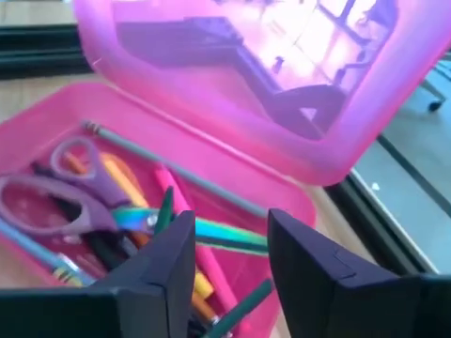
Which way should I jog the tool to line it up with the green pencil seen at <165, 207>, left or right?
Should be left.

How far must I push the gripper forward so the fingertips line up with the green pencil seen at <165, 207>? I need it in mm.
Approximately 75 millimeters.

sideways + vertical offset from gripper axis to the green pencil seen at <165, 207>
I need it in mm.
Move the gripper 32 millimeters left and 33 millimeters down.

